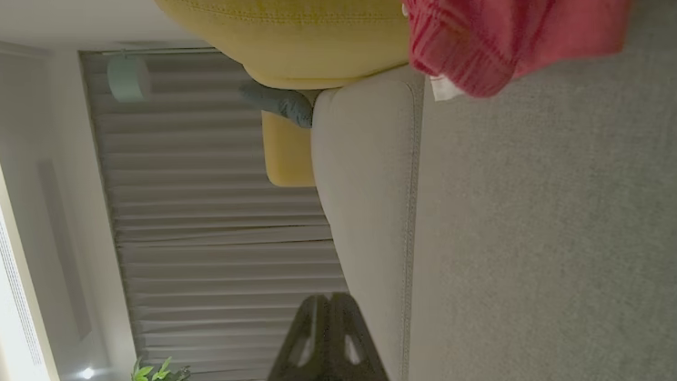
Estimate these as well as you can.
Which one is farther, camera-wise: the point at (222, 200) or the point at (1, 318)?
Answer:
the point at (222, 200)
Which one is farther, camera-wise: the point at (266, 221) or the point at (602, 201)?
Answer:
the point at (266, 221)
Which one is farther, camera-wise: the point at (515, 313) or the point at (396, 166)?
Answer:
the point at (396, 166)
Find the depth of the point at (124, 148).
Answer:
377 centimetres
